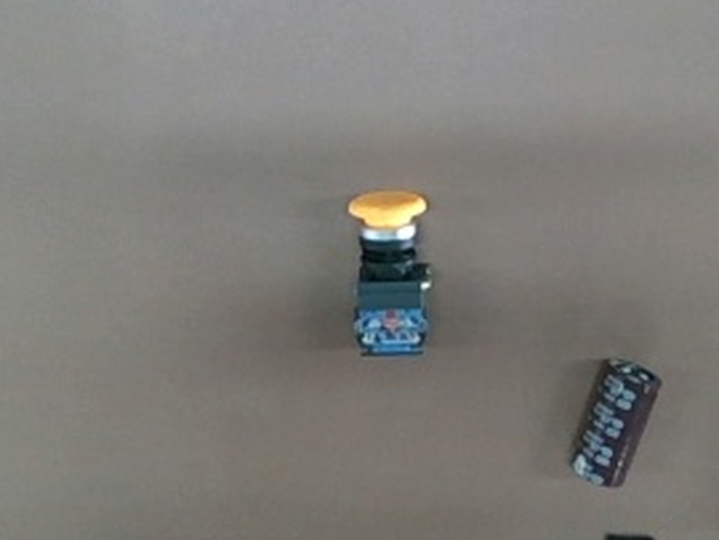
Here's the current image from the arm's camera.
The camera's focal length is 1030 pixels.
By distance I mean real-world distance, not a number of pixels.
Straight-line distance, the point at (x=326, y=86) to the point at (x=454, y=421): 0.193 m.
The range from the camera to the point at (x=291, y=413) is 0.565 m.
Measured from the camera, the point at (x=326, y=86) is 0.518 m away.
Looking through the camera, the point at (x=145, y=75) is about 0.518 m away.
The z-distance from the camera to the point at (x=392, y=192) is 0.529 m.
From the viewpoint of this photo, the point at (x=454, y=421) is 0.565 m away.
